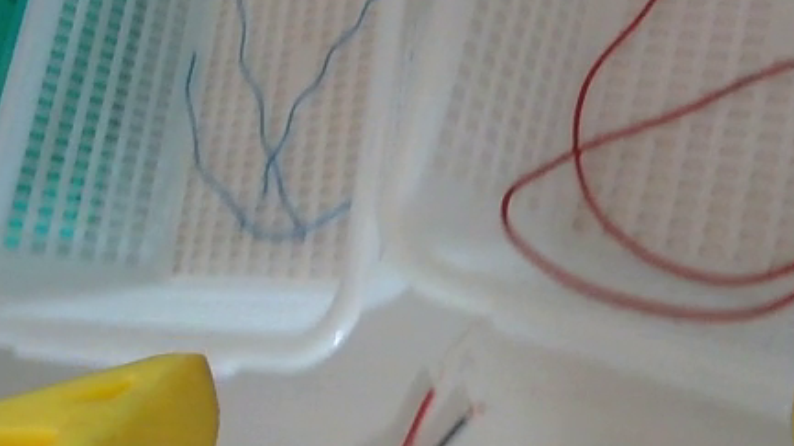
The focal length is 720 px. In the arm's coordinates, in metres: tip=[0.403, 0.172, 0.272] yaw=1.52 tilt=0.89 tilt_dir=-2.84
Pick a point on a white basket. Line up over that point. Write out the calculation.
White basket: at (105, 254)
Spot straight below the gripper: (692, 394)
Error right in the image: about -0.357 m
Error up in the image: about 0.080 m
Image right, in the arm's axes = (cos(yaw), sin(yaw)) = (cos(1.52), sin(1.52)) = (0.051, 0.999)
Image up, in the arm's axes = (-sin(yaw), cos(yaw)) = (-0.999, 0.051)
Move = error right * image right + error up * image up = -0.357 * (0.051, 0.999) + 0.080 * (-0.999, 0.051) = (-0.098, -0.353) m
Goal = tip + move = (0.403, 0.172) + (-0.098, -0.353) = (0.305, -0.181) m
Distance to move = sqrt((-0.098)^2 + (-0.353)^2) = 0.366 m
Lined up already (within 0.02 m)? 0.366 >= 0.02, so no
